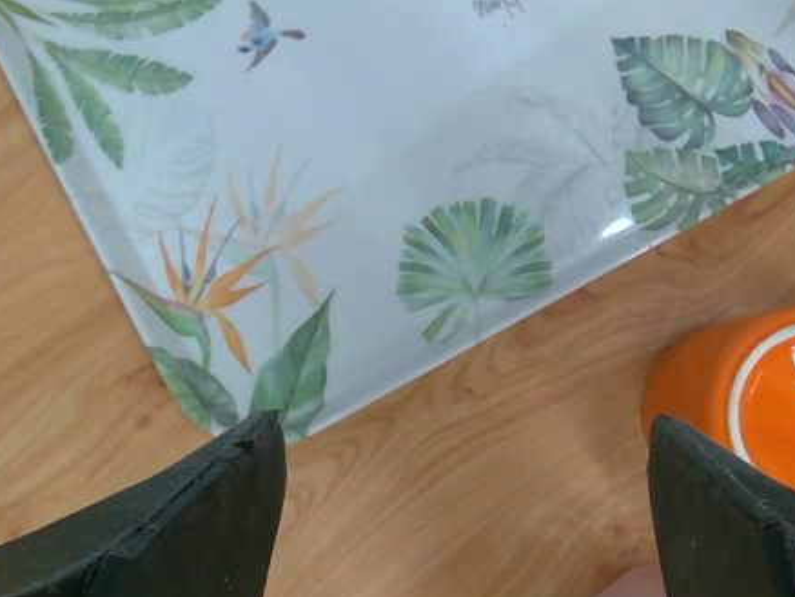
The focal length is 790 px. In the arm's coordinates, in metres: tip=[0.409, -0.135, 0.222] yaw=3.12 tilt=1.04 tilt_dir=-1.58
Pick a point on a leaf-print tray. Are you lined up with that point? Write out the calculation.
Leaf-print tray: at (391, 106)
Where the gripper would land if it went straight down: (472, 445)
Error right in the image ≈ -0.040 m
Error up in the image ≈ 0.156 m
Image right, in the arm's axes = (cos(yaw), sin(yaw)) = (cos(3.12), sin(3.12)) = (-1.000, 0.022)
Image up, in the arm's axes = (-sin(yaw), cos(yaw)) = (-0.022, -1.000)
Move = error right · image right + error up · image up = -0.040 · (-1.000, 0.022) + 0.156 · (-0.022, -1.000) = (0.037, -0.157) m
Target = tip + move = (0.409, -0.135) + (0.037, -0.157) = (0.446, -0.292) m
Distance to move = √(0.037² + (-0.157)²) = 0.161 m
Lined up (within 0.02 m)? 0.161 ≥ 0.02, so no
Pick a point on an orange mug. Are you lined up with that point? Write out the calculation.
Orange mug: at (792, 381)
Where the gripper would land if it went straight down: (472, 445)
Error right in the image ≈ 0.114 m
Error up in the image ≈ 0.022 m
Image right, in the arm's axes = (cos(yaw), sin(yaw)) = (cos(3.12), sin(3.12)) = (-1.000, 0.022)
Image up, in the arm's axes = (-sin(yaw), cos(yaw)) = (-0.022, -1.000)
Move = error right · image right + error up · image up = 0.114 · (-1.000, 0.022) + 0.022 · (-0.022, -1.000) = (-0.114, -0.019) m
Target = tip + move = (0.409, -0.135) + (-0.114, -0.019) = (0.295, -0.154) m
Distance to move = √((-0.114)² + (-0.019)²) = 0.116 m
Lined up (within 0.02 m)? 0.116 ≥ 0.02, so no
